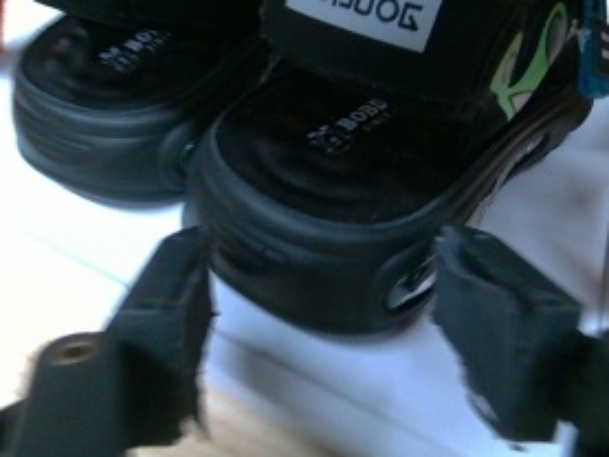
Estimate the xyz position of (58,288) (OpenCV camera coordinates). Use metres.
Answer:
(-0.070, 0.017, 0.133)

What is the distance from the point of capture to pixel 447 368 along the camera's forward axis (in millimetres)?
118

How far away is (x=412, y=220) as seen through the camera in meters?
0.089

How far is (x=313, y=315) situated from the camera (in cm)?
9.7

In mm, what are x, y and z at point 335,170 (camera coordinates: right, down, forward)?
(6, -11, 94)

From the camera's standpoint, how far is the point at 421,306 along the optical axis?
0.102m

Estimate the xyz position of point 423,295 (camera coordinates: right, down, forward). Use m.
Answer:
(0.024, 0.014, 0.100)

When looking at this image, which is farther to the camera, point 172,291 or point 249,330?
point 249,330

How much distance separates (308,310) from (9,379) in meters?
0.084

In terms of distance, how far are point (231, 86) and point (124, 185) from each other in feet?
0.146

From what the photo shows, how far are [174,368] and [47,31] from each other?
0.438ft

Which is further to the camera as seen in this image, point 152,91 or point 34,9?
point 34,9

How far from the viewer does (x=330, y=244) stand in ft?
0.283

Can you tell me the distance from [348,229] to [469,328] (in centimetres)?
2.7

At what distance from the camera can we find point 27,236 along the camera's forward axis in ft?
0.464

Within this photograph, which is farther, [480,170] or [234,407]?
[234,407]

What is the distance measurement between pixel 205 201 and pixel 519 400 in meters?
0.067

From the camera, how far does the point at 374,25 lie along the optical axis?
77mm

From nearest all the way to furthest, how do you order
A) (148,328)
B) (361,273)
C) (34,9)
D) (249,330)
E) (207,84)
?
(148,328)
(361,273)
(249,330)
(207,84)
(34,9)

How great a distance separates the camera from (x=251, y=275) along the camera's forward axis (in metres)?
0.095

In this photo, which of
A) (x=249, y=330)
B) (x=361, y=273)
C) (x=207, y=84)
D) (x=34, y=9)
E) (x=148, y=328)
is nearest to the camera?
(x=148, y=328)

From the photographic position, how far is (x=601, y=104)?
0.182 m
